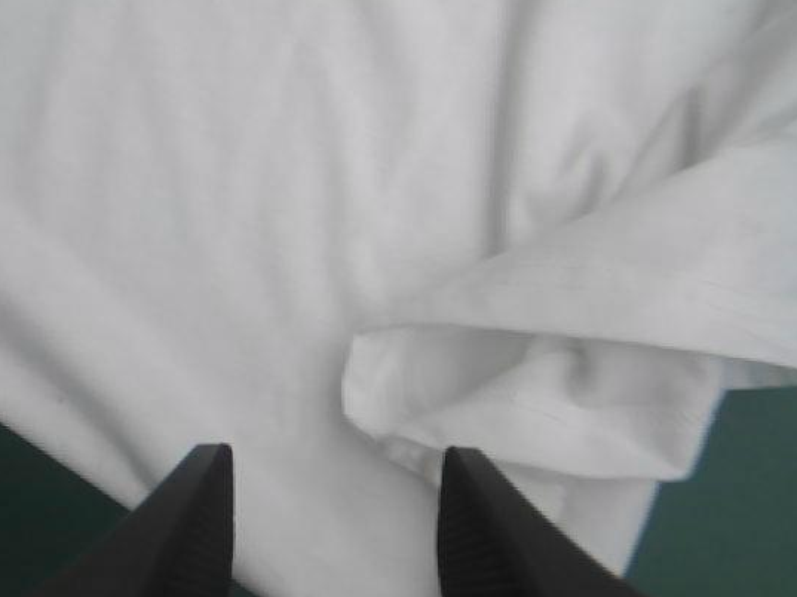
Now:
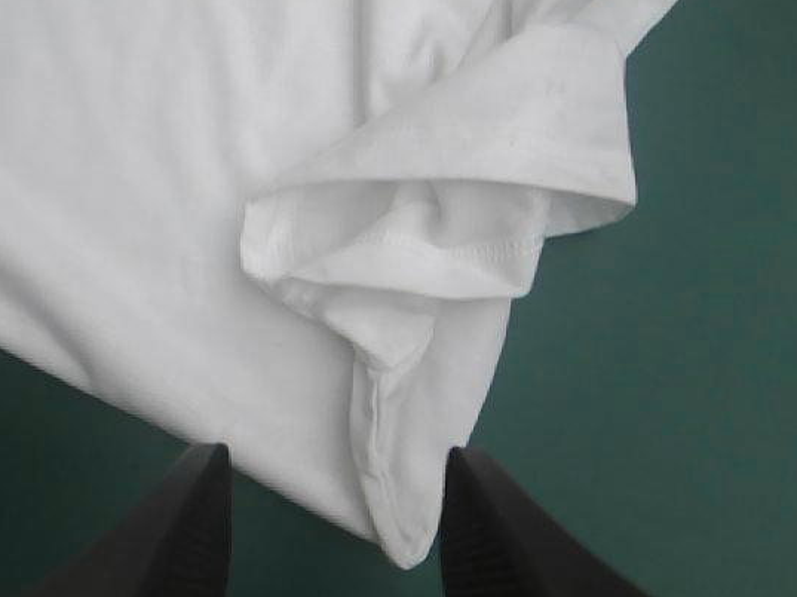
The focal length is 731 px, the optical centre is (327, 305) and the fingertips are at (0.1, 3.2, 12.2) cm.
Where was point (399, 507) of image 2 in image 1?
out of view
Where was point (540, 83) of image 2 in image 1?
[732, 224]
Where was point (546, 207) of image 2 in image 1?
[726, 372]
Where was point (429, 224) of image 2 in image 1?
[571, 380]
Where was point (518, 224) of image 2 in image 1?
[685, 393]
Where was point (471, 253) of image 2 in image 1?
[620, 418]
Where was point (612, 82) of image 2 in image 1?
out of view
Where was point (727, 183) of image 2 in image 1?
out of view
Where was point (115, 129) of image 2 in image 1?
[213, 236]
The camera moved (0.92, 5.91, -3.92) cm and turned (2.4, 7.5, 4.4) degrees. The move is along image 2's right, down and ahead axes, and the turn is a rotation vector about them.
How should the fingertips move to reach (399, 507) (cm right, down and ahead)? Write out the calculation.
Same point in image 1: out of view, so can't triangulate
Estimated depth: about 26.4 cm
Right of the camera = (x - centre x) * depth / focal length = (399 - 327) * 26.4 / 731 = 2.6 cm
Down from the camera = (y - centre y) * depth / focal length = (507 - 305) * 26.4 / 731 = 7.3 cm
Offset = (right, down, depth) - fingertips = (2.6, 7.3, 26.4) - (0.1, 3.2, 12.2) = (2.5, 4.1, 14.2) cm
Between the fingers? no
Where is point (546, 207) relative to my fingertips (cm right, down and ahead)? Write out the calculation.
Same point in image 1: (726, 372)
Lens distortion: small
Without the rotation = (726, 372) rotated by (-2.4, -7.5, -4.4) degrees = (616, 372)
Disparity in y = 372 - 207 = 165 px
Pixels from centre = 372 - 305 = 67 px
Depth = (focal length * move down - pixels from centre * move ahead) / disparity = (731 * 5.91 - 67 * (-3.92)) / 165 = (4320.21 - (-262.64)) / 165 = 4582.85 / 165 = 27.8 cm
Right of the camera = (x - centre x) * depth / focal length = (546 - 327) * 27.8 / 731 = 8.3 cm
Down from the camera = (y - centre y) * depth / focal length = (207 - 305) * 27.8 / 731 = -3.7 cm
Offset = (right, down, depth) - fingertips = (8.3, -3.7, 27.8) - (0.1, 3.2, 12.2) = (8.2, -6.9, 15.6) cm
Between the fingers? no
